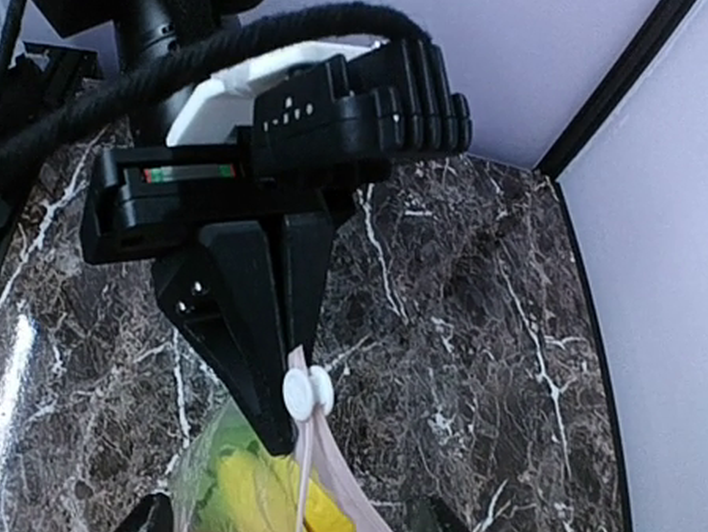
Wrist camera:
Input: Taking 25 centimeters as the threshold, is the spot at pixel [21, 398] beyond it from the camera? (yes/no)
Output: Yes.
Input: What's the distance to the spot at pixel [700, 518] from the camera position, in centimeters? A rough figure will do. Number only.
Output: 47
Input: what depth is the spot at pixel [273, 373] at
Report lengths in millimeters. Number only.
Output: 165
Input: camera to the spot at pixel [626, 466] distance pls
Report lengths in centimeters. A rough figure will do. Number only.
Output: 59
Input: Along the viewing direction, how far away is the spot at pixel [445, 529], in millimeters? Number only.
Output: 81
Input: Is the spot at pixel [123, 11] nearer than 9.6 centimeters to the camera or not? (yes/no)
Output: No.
